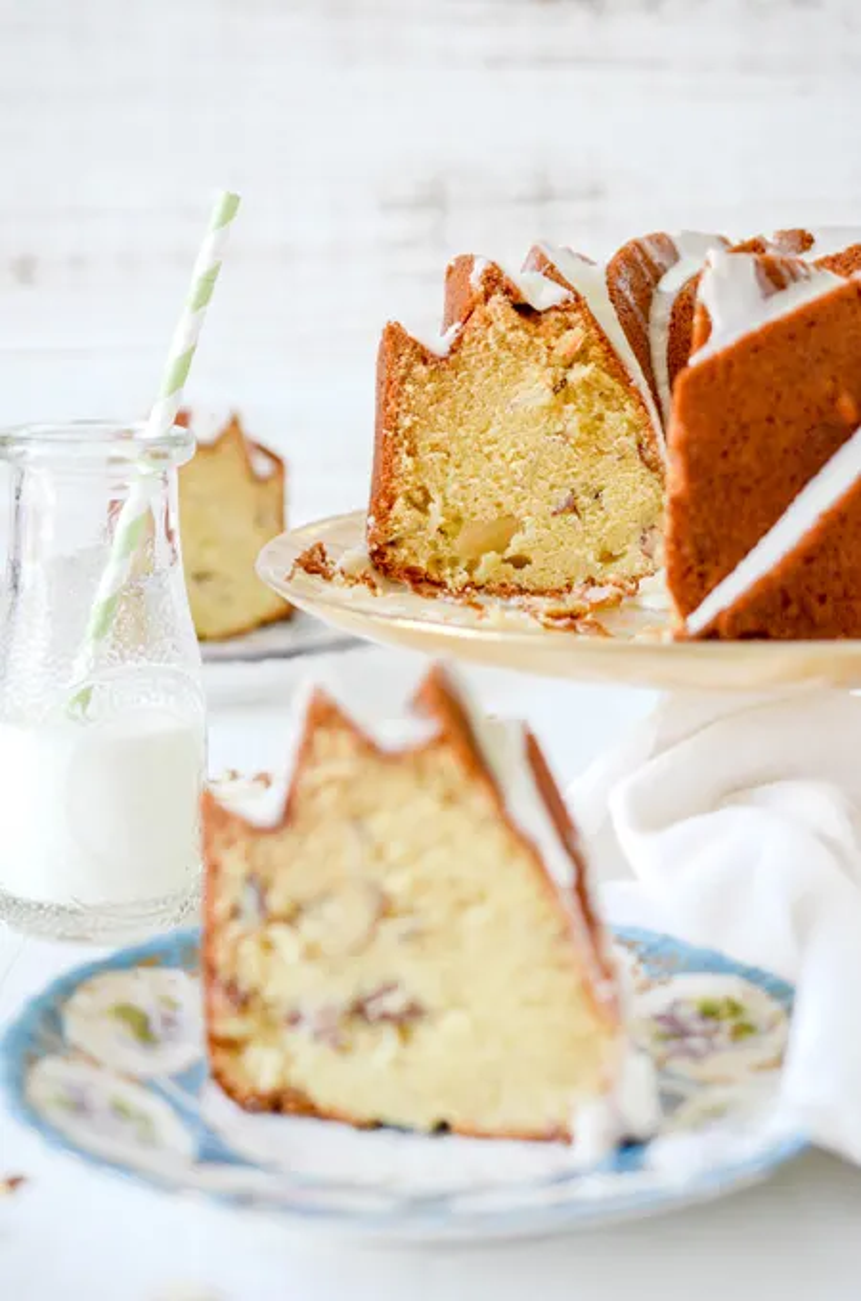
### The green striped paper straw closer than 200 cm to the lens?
Yes

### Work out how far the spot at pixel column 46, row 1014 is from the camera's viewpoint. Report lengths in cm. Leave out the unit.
57.1

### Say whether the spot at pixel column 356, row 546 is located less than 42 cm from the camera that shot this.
No

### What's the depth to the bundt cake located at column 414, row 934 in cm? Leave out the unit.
54.7

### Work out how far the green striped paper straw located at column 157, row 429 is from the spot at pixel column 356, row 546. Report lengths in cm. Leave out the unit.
17.3

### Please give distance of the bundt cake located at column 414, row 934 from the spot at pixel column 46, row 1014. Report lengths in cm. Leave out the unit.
8.2

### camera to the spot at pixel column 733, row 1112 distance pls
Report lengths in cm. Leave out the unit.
54.2

